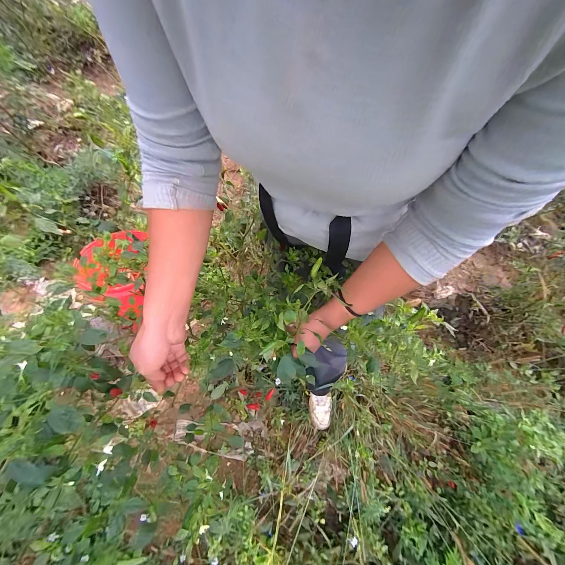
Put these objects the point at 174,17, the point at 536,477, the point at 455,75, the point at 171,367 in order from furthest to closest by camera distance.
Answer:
1. the point at 536,477
2. the point at 171,367
3. the point at 174,17
4. the point at 455,75

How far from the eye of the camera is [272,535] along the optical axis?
2.959 ft

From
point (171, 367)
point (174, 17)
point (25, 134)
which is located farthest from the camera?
point (25, 134)

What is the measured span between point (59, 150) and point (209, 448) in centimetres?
168.4

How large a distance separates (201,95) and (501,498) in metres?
1.178

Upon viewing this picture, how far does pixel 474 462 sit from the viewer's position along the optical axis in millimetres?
869

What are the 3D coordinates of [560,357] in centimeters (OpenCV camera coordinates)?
(125.5, 33.8, 112.6)

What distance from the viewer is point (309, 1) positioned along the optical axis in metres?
0.137

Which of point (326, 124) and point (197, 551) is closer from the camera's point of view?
point (326, 124)

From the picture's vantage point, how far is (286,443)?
3.151 ft

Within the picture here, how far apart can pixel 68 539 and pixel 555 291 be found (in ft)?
4.257

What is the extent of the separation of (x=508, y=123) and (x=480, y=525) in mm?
1209

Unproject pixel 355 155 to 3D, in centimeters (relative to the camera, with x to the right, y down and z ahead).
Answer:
(5.8, -10.0, 19.7)

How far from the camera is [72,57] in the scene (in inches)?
69.28

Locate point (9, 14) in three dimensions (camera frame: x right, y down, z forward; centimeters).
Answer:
(-135.0, -132.2, 123.2)

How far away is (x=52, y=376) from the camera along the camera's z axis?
30.1 cm

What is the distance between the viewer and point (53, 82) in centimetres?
149.6

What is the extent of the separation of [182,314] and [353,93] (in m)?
0.311

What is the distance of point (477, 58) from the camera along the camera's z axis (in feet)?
0.413

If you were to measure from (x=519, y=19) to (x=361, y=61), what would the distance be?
7.0 cm

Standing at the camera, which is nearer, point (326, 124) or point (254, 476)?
point (326, 124)

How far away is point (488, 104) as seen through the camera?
14.5 cm

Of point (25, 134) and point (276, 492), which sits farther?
point (25, 134)
